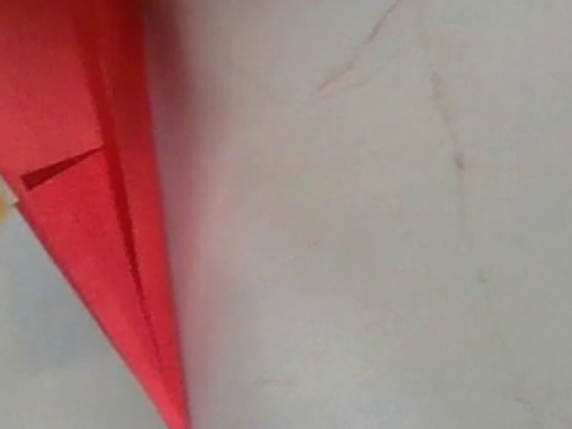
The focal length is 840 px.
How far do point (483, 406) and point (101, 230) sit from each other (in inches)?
5.20

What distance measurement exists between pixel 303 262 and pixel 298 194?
17mm

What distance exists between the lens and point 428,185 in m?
0.170

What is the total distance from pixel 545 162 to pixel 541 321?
3.0cm

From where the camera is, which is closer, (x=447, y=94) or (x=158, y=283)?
(x=447, y=94)

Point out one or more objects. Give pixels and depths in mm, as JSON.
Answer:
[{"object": "plane", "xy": [43, 83], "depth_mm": 244}]

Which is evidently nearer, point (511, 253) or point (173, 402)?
point (511, 253)

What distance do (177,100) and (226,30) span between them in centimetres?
3.4

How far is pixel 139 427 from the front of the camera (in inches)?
12.22

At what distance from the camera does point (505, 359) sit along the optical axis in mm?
161

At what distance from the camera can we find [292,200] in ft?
0.685

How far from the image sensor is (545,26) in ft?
0.464

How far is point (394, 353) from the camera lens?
187 millimetres

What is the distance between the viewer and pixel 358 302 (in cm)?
19.5

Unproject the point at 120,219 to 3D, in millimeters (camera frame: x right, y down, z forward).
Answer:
(-49, 2, 251)

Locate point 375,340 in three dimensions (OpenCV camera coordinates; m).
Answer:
(0.021, 0.029, 0.192)

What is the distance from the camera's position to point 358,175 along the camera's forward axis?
187 mm

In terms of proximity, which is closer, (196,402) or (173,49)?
(173,49)
